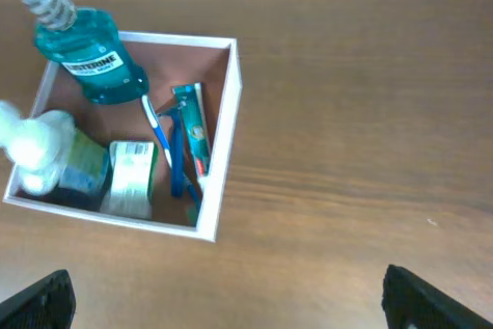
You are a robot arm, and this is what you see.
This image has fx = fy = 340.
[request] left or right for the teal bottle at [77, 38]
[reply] Left.
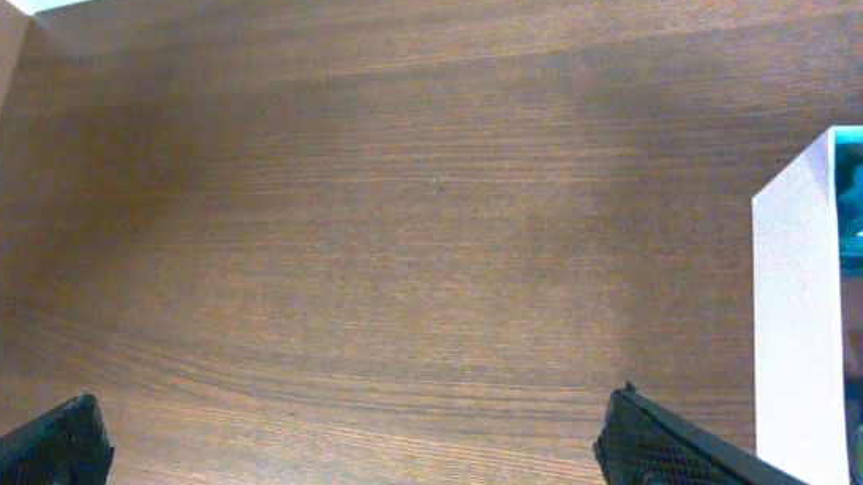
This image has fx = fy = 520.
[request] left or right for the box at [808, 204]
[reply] Right.
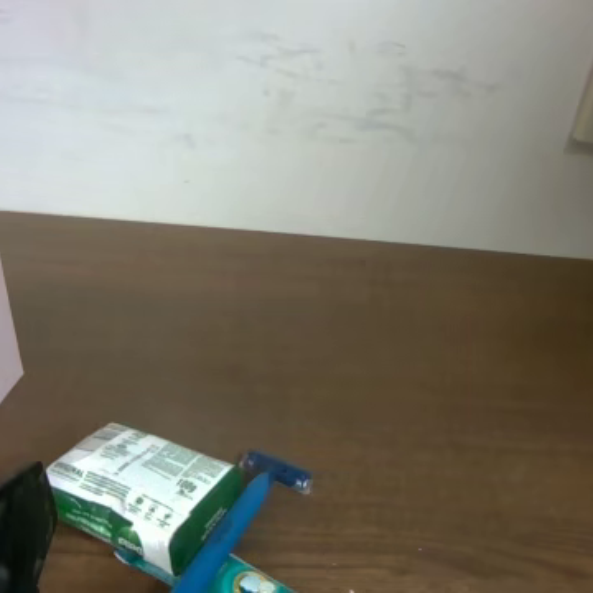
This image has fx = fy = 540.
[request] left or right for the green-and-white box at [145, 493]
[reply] Left.
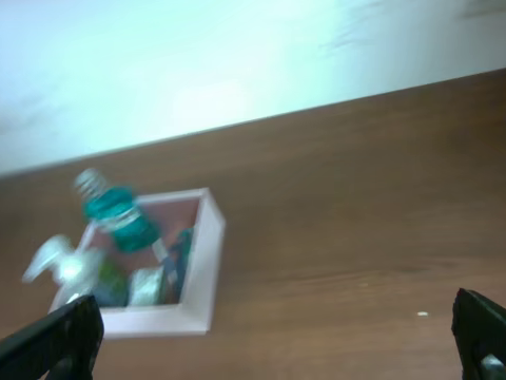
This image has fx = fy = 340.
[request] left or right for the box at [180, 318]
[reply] Left.
